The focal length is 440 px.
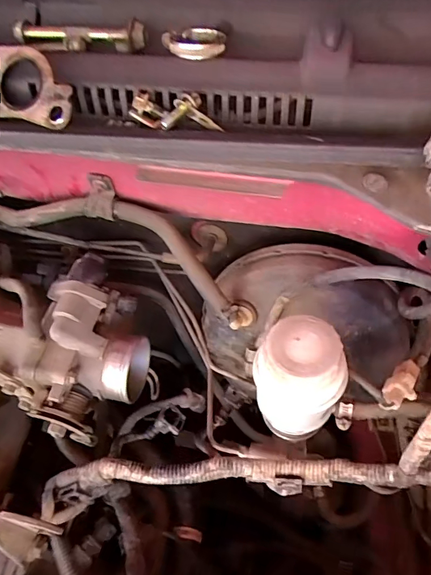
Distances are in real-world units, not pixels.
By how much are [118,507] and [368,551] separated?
0.850 ft

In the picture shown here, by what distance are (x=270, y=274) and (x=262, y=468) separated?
0.162 meters

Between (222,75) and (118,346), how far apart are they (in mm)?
228

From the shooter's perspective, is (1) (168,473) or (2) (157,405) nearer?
(1) (168,473)

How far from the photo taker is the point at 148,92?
0.314m

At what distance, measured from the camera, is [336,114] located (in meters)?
0.307

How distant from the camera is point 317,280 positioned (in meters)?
0.355

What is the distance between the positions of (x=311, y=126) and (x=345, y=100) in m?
0.028

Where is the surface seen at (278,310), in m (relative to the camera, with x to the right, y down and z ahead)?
(0.056, 0.021, 0.389)

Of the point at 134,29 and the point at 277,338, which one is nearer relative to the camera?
the point at 277,338

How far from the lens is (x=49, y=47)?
34.4cm

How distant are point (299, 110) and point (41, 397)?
0.296m

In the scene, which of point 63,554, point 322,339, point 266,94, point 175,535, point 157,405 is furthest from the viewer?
point 157,405

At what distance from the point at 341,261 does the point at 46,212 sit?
0.278 m

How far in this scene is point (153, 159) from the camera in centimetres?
31.7

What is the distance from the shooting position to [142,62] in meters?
0.320

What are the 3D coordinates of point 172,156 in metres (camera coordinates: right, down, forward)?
(-0.031, -0.094, 0.313)

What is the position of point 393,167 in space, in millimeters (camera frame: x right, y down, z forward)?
(123, -83, 300)

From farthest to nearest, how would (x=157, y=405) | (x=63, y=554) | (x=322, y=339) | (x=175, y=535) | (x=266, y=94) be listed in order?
(x=157, y=405)
(x=175, y=535)
(x=63, y=554)
(x=266, y=94)
(x=322, y=339)

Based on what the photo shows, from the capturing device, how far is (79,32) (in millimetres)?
339

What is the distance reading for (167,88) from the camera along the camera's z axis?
1.033 ft

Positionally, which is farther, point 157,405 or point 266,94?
point 157,405

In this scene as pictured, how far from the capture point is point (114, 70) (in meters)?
0.322
